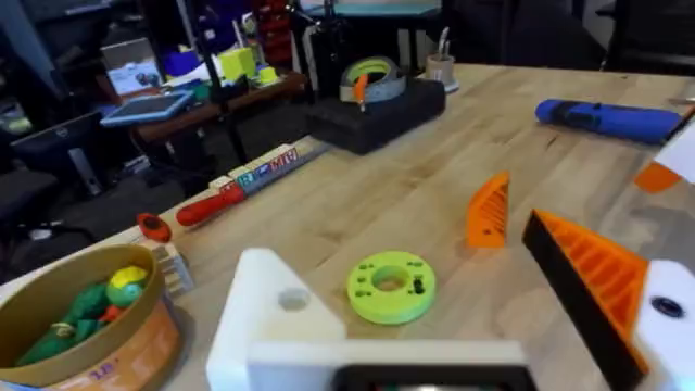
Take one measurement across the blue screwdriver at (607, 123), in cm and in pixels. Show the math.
Real size: about 4.6 cm
Edge pixels: (606, 136), (609, 105)
Size in the image = sqrt((609 - 606)^2 + (136 - 105)^2) = 31 px
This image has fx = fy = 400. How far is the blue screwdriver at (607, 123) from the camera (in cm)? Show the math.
Distance = focal length * real size / size in the image = 400 * 4.6 / 31 = 59.4 cm
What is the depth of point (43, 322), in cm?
36.7
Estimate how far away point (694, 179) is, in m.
0.30
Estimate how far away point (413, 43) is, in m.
2.71
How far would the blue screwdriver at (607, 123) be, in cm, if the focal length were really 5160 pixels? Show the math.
Distance = focal length * real size / size in the image = 5160 * 4.6 / 31 = 765.7 cm
